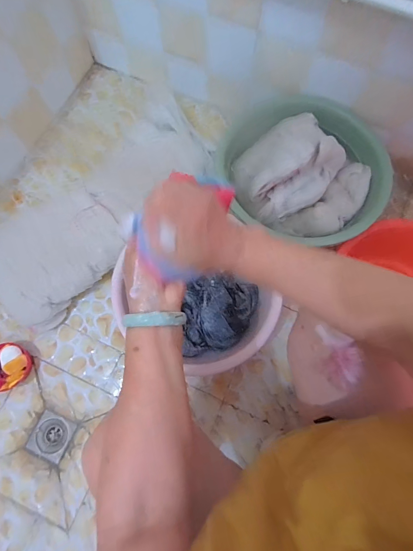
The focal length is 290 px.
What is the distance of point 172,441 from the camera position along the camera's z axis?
0.977 feet

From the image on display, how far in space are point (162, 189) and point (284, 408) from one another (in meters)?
0.661

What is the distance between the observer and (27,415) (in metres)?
0.761

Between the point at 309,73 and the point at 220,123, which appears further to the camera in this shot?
the point at 220,123

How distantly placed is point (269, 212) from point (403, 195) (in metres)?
0.460

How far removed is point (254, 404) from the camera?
0.767 meters

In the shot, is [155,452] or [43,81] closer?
[155,452]

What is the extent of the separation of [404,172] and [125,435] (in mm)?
1091

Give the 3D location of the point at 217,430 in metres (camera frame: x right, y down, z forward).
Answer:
(0.029, 0.392, 0.754)

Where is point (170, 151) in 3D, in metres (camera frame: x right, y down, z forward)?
(-0.105, -0.359, 0.841)

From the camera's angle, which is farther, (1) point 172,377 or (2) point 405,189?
(2) point 405,189

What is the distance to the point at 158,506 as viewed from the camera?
0.267 m

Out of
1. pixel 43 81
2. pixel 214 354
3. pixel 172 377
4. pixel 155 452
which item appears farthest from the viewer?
pixel 43 81

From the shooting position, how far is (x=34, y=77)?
89.4 centimetres

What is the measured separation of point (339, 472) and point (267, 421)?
564mm

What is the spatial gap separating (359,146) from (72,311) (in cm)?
93.4

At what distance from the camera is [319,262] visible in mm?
312

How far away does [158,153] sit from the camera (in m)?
0.859

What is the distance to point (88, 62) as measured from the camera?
1.012 m

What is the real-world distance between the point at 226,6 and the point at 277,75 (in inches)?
8.12

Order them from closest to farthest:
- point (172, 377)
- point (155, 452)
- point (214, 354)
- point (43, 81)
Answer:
point (155, 452), point (172, 377), point (214, 354), point (43, 81)

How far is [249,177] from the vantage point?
780 mm

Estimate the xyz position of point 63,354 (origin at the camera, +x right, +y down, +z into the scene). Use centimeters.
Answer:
(-38.5, 21.2, 79.3)
